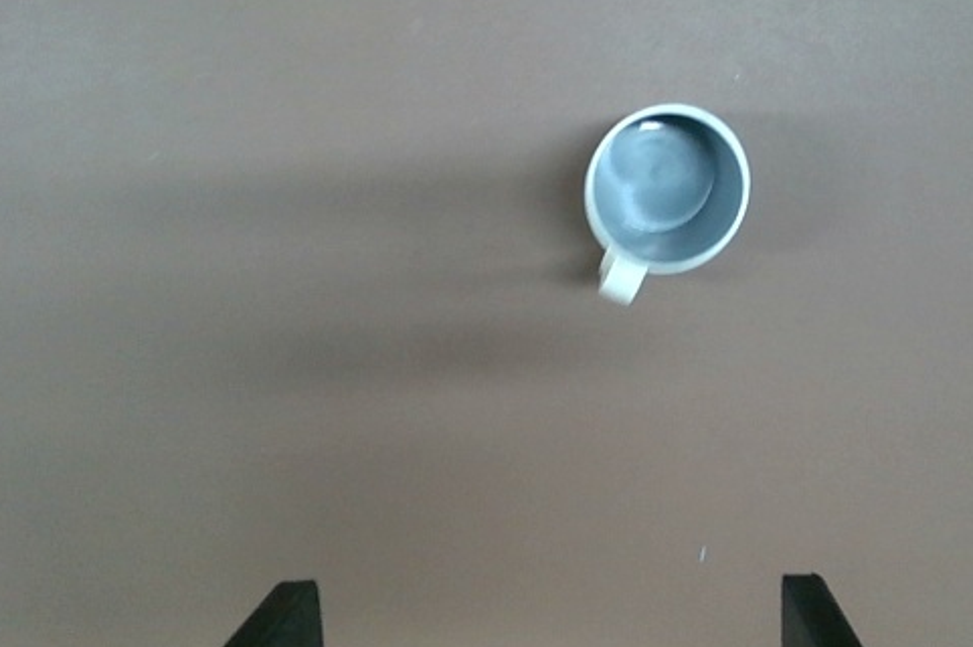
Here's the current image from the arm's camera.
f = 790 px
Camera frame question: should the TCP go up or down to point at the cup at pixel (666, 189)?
up
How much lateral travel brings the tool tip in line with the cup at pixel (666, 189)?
right 5.1 centimetres
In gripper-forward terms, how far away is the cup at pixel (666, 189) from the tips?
approximately 32.9 centimetres
